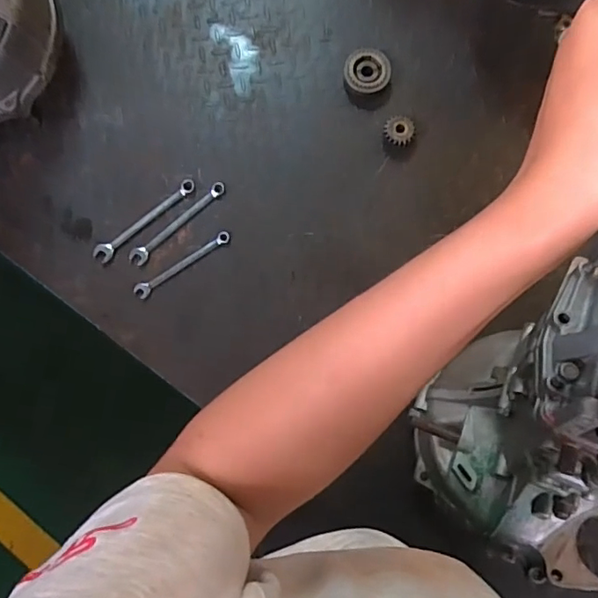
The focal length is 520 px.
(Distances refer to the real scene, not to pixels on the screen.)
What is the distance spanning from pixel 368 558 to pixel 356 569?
0.02 metres

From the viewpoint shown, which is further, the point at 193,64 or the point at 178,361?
the point at 193,64

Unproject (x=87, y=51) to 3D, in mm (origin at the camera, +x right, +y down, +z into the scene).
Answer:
(-328, -384, 802)

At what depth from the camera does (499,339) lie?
62.1 centimetres

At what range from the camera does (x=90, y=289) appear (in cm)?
73.1

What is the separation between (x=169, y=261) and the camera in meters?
0.75

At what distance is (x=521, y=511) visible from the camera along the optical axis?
1.794 feet

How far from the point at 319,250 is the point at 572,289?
15.20 inches

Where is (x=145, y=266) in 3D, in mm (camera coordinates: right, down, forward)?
(-221, -46, 743)

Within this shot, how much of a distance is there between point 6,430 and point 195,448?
4.110 feet

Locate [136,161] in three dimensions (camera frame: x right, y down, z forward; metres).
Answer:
(-0.241, -0.204, 0.767)

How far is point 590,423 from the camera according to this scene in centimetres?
33.7

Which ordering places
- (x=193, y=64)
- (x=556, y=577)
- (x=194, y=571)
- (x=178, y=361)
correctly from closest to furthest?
(x=194, y=571) < (x=556, y=577) < (x=178, y=361) < (x=193, y=64)

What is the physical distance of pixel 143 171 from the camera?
76.5cm

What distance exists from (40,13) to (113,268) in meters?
0.36

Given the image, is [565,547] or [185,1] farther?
[185,1]

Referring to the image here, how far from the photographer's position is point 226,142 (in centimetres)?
77.7

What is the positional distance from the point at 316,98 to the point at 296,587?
2.200ft

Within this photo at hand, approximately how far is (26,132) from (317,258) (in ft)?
1.54

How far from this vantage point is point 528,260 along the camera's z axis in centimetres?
21.8

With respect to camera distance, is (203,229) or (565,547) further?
(203,229)

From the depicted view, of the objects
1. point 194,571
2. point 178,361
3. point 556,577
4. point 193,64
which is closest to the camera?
point 194,571

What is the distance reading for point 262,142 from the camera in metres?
0.78
